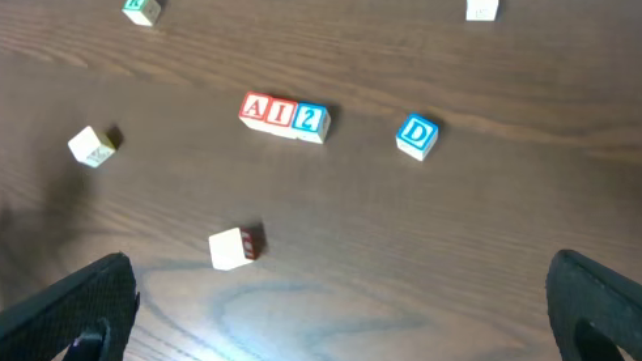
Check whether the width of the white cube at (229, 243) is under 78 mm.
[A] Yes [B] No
A
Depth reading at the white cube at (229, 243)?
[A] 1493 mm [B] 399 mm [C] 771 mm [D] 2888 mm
B
